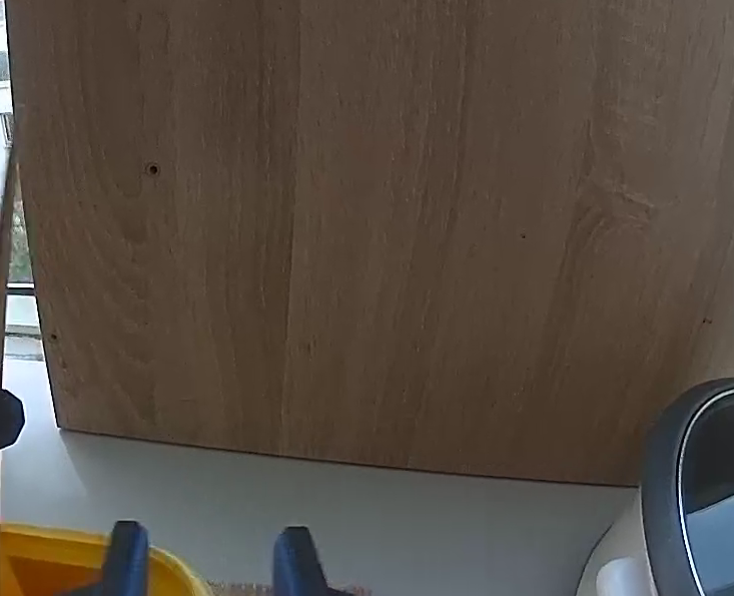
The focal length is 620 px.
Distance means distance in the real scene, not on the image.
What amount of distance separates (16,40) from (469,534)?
1.435ft

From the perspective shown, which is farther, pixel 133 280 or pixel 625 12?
pixel 133 280

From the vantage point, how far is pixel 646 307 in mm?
394

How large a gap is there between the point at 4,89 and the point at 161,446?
0.32 meters

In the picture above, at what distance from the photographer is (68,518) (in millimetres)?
362

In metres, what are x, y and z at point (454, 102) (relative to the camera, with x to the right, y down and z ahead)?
(0.053, -0.110, 0.336)

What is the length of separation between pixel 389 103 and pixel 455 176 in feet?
0.18

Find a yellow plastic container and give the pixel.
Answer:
[38, 590]

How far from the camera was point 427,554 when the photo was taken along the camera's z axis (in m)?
0.39

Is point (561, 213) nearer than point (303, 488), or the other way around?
point (561, 213)

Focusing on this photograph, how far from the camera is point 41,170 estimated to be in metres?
0.34

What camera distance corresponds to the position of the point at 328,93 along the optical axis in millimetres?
331

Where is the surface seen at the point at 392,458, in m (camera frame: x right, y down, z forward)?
(0.021, 0.116, 0.443)

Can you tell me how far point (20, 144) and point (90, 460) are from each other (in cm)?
23.4

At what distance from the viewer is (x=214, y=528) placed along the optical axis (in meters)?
0.38

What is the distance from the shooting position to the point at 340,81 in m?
0.33

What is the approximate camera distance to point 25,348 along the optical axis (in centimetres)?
49.3

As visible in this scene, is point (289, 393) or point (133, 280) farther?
point (289, 393)
